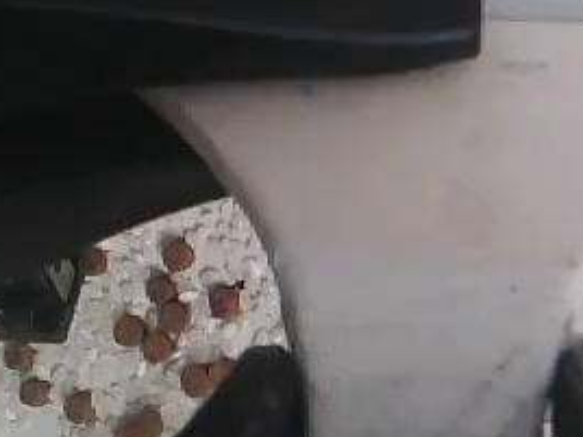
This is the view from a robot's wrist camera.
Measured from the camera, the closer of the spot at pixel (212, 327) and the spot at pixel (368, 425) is the spot at pixel (368, 425).
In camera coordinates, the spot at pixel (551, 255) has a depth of 102 millimetres.
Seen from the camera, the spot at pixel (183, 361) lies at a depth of 280 millimetres.
